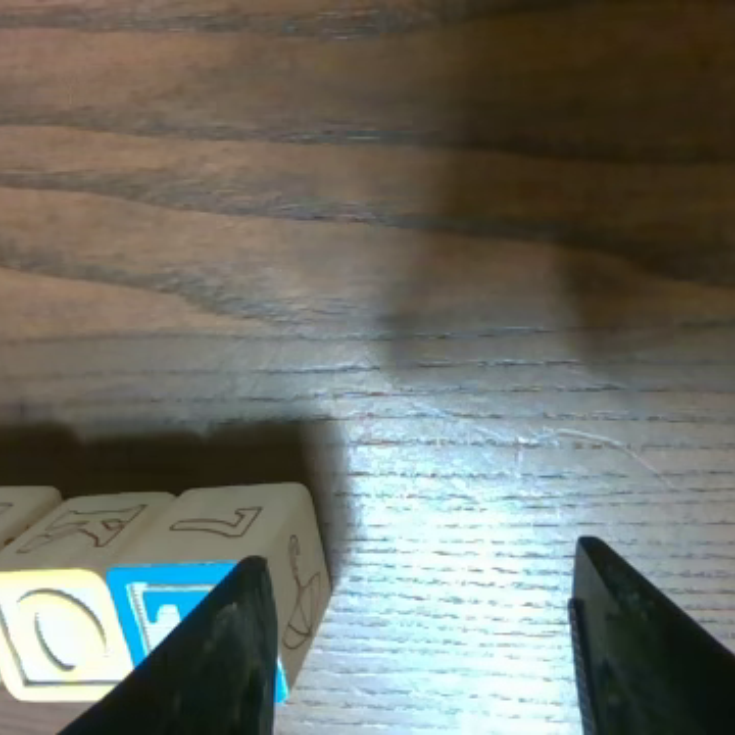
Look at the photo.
Trimming a strip off just one side edge, which side, right or left, would you crop to cut out the cube at (223, 523) but keep the pale block at (47, 615)?
right
Is it false that the pale block at (47, 615) sits left of the photo's centre?
no
